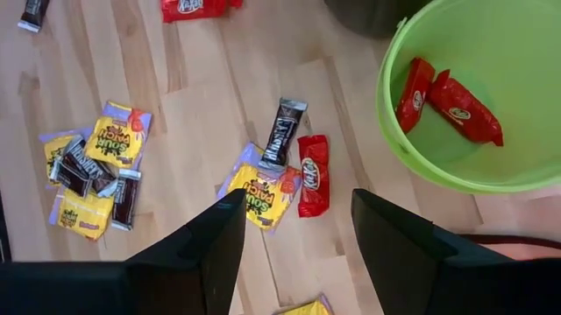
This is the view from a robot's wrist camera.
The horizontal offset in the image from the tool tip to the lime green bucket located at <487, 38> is 6.7 in to the right.
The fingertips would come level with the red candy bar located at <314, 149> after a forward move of 7.8 in.
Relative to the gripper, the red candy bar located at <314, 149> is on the right.
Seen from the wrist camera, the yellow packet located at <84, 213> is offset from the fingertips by 10.4 in to the left.
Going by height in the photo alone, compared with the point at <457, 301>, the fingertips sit higher.
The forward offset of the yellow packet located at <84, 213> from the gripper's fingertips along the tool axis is 8.7 in.
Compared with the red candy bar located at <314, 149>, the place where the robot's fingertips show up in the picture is lower.
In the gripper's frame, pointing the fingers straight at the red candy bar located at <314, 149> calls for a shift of 1.1 in to the right and 1.8 in down.
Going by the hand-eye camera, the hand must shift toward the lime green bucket up.
